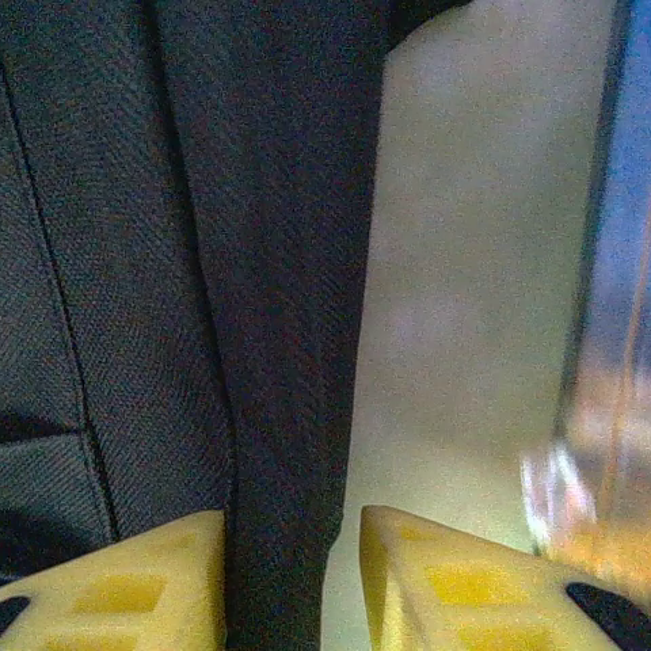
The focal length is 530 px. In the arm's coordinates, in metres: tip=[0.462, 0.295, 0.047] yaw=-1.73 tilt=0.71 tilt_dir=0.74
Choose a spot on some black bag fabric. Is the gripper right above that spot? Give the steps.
Black bag fabric: at (109, 197)
Going straight down, the gripper lands at: (295, 533)
Offset right in the picture ≈ -0.047 m
Offset up in the picture ≈ 0.066 m
Picture right, in the arm's axes = (cos(yaw), sin(yaw)) = (cos(-1.73), sin(-1.73)) = (-0.159, -0.987)
Picture up, in the arm's axes = (-sin(yaw), cos(yaw)) = (0.987, -0.159)
Move = offset right × picture right + offset up × picture up = -0.047 × (-0.159, -0.987) + 0.066 × (0.987, -0.159) = (0.073, 0.036) m
Target = tip + move = (0.462, 0.295) + (0.073, 0.036) = (0.535, 0.331) m
Length of the move = √(0.073² + 0.036²) = 0.081 m
Lined up (within 0.02 m)? 0.081 ≥ 0.02, so no
